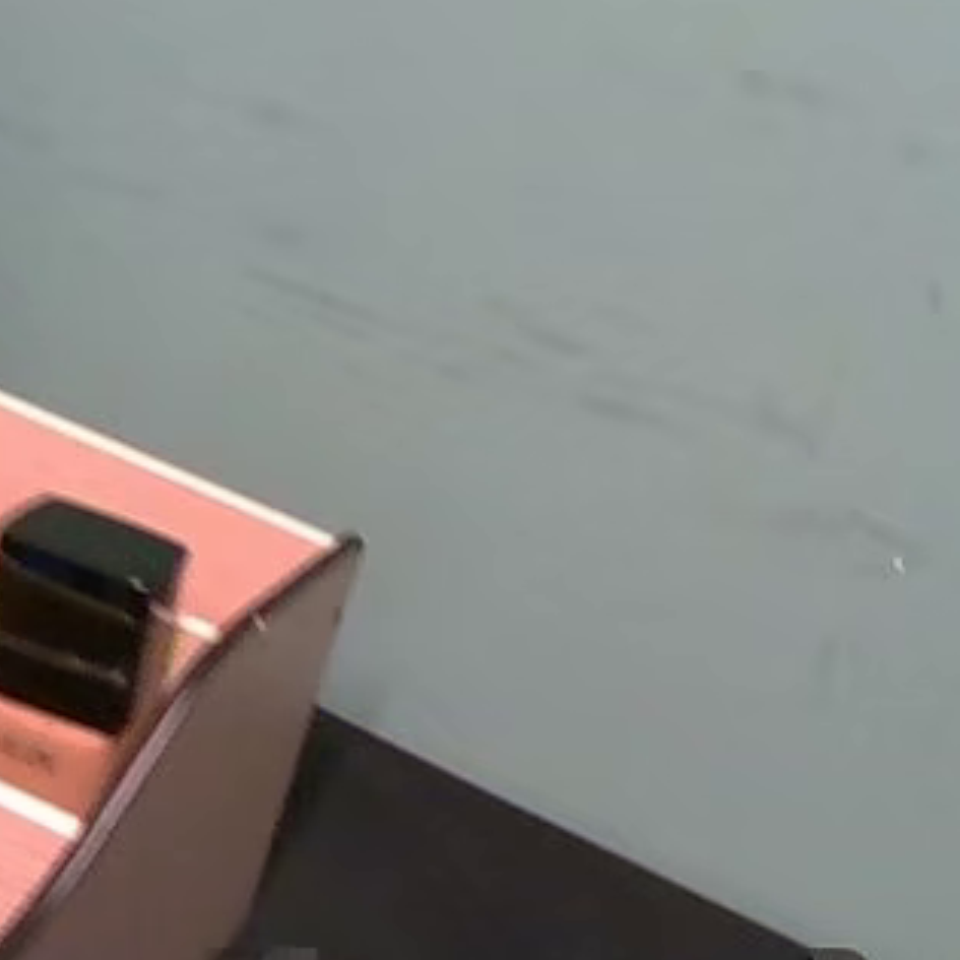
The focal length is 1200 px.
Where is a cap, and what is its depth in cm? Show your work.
Location: (77, 577)
Edges: (37, 705), (104, 516)
Span in the image = √((104 - 37)² + (705 - 516)²) = 201 px
Real span ≈ 4.5 cm
Distance from the camera = focal length · real span / span in the image = 1200 · 4.5 / 201 = 26.9 cm
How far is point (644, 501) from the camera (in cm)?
45.6
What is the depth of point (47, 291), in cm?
51.0
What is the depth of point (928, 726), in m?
0.448
